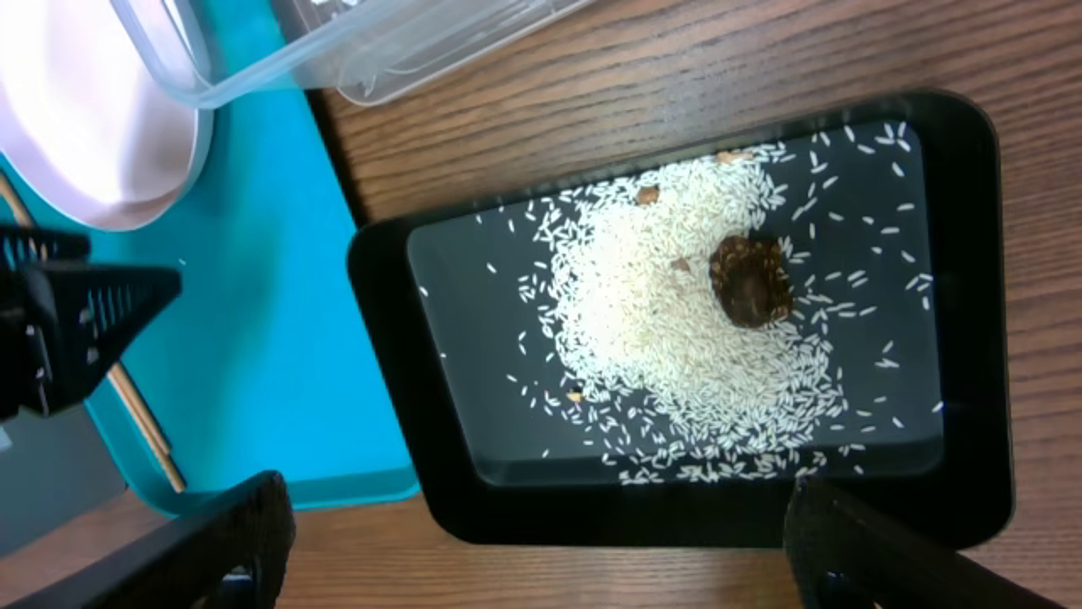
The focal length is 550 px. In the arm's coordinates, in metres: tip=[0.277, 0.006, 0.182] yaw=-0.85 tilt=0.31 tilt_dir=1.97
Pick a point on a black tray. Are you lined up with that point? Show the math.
Black tray: at (937, 481)
Going straight down, the gripper lands at: (652, 254)
Error right in the image ~ 0.137 m
Error up in the image ~ -0.095 m
Image right, in the arm's axes = (cos(yaw), sin(yaw)) = (cos(-0.85), sin(-0.85)) = (0.660, -0.751)
Image up, in the arm's axes = (-sin(yaw), cos(yaw)) = (0.751, 0.660)
Move = error right * image right + error up * image up = 0.137 * (0.660, -0.751) + (-0.095) * (0.751, 0.660) = (0.019, -0.166) m
Target = tip + move = (0.277, 0.006) + (0.019, -0.166) = (0.296, -0.160) m
Distance to move = sqrt(0.019**2 + (-0.166)**2) = 0.167 m
Lined up (within 0.02 m)? 0.167 >= 0.02, so no
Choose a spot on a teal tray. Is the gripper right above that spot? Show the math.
Teal tray: at (254, 369)
Going straight down, the gripper lands at: (652, 254)
Error right in the image ~ -0.263 m
Error up in the image ~ -0.104 m
Image right, in the arm's axes = (cos(yaw), sin(yaw)) = (cos(-0.85), sin(-0.85)) = (0.660, -0.751)
Image up, in the arm's axes = (-sin(yaw), cos(yaw)) = (0.751, 0.660)
Move = error right * image right + error up * image up = -0.263 * (0.660, -0.751) + (-0.104) * (0.751, 0.660) = (-0.252, 0.129) m
Target = tip + move = (0.277, 0.006) + (-0.252, 0.129) = (0.025, 0.135) m
Distance to move = sqrt((-0.252)**2 + 0.129**2) = 0.283 m
Lined up (within 0.02 m)? 0.283 >= 0.02, so no
